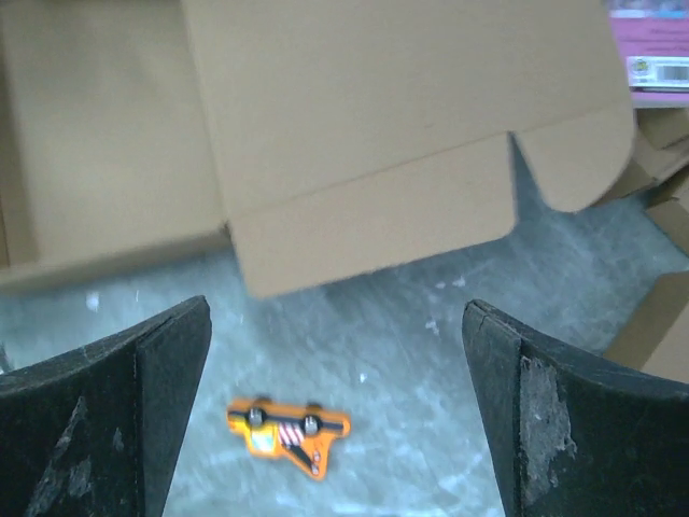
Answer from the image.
depth reading for the box at (340, 131): 265 mm
the small orange toy truck left or right of hand: left
the cardboard at (362, 117) separation from fingertips: 154 mm
depth at the small orange toy truck: 298 mm
L/R offset to the box at (340, 131): left 5 mm
